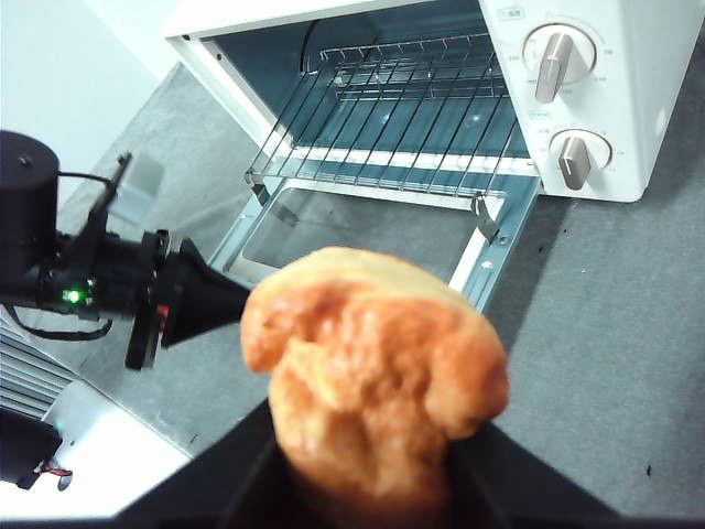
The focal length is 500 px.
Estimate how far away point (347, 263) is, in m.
0.098
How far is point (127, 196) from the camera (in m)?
0.350
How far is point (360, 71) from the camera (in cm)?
54.2
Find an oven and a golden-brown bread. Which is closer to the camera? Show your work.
Oven: at (617, 99), depth ≈ 26.9 cm
Golden-brown bread: at (370, 387), depth ≈ 7.8 cm
Depths: 7.8 < 26.9
Closer to the camera: golden-brown bread
